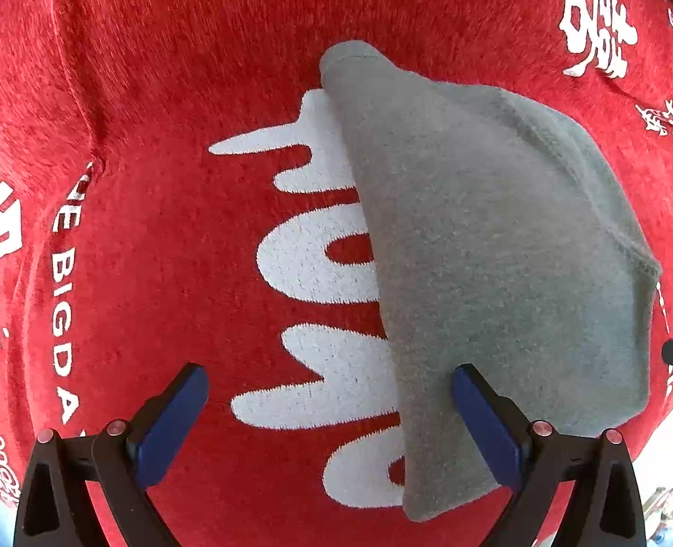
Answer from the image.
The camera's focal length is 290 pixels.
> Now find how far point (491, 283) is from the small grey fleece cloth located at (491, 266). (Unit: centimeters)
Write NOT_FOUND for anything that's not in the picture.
About 0.9 cm.
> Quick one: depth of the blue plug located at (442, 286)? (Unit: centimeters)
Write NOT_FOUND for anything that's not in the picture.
NOT_FOUND
